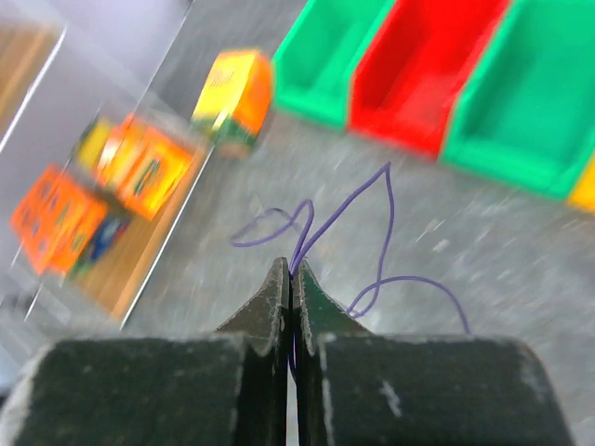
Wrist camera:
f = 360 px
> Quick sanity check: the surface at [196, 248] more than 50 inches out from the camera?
No
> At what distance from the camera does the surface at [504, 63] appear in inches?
Depth: 15 inches.
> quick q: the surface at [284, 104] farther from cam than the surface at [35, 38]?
Yes
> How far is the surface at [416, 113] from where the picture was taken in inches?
It's roughly 18 inches from the lens.
